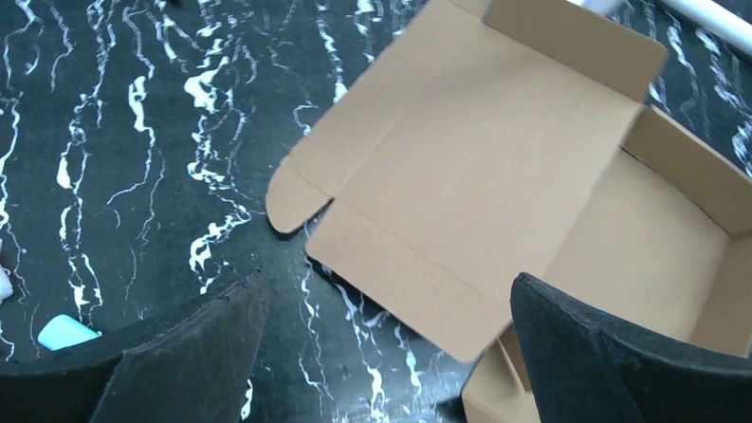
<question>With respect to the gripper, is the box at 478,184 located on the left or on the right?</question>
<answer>right</answer>
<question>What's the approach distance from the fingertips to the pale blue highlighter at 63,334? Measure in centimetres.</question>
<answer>about 4.7 cm</answer>
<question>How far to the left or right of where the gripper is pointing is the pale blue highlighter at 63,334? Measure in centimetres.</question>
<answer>left by 23.6 cm</answer>
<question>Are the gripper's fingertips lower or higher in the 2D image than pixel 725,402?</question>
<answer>higher</answer>
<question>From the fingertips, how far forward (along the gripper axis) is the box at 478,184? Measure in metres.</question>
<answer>about 0.180 m</answer>
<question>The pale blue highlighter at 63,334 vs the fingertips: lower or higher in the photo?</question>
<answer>lower</answer>
